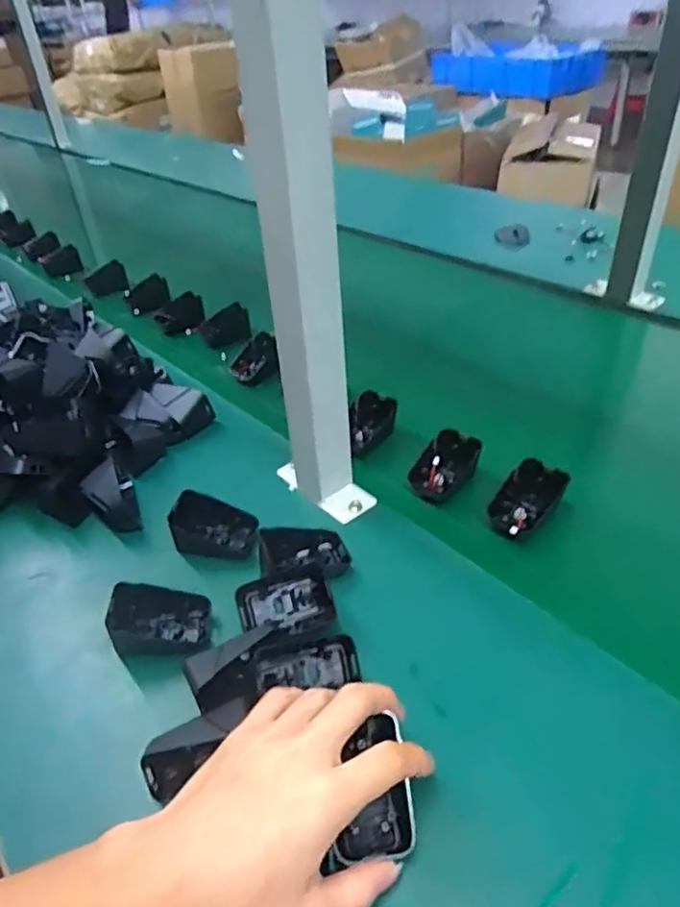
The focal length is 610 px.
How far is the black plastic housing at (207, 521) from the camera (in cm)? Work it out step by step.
Endpoints: (167, 523), (259, 523)
Actual size ≈ 8.1 cm
Size in pixels = 259 - 167 = 92 px
Distance = focal length * actual size / size in pixels = 610 * 8.1 / 92 = 53.7 cm
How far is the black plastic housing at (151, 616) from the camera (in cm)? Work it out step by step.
Endpoints: (104, 620), (211, 620)
Actual size ≈ 8.1 cm
Size in pixels = 211 - 104 = 107 px
Distance = focal length * actual size / size in pixels = 610 * 8.1 / 107 = 46.2 cm
